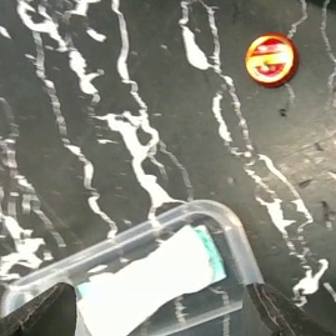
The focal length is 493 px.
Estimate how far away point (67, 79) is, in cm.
29.8
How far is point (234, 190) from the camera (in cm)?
26.5
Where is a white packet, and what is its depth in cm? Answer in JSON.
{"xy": [146, 285], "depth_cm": 28.7}
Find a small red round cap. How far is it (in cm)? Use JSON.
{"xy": [270, 57], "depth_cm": 24.6}
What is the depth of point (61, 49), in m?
0.30
